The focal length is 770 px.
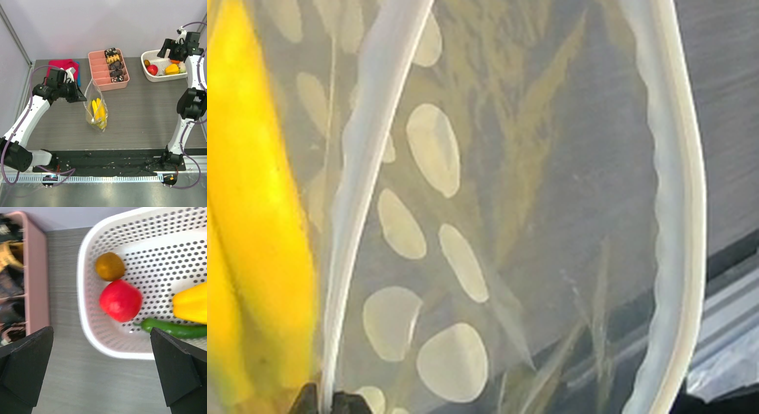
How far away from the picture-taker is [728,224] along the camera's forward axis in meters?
0.741

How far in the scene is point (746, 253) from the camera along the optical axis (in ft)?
2.652

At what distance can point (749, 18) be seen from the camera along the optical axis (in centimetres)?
69.2

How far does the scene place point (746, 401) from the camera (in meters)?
0.546

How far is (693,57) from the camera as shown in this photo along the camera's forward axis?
0.638 m

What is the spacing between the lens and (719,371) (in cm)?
77.4

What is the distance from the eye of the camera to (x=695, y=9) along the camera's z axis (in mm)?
626

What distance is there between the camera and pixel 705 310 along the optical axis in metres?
0.730
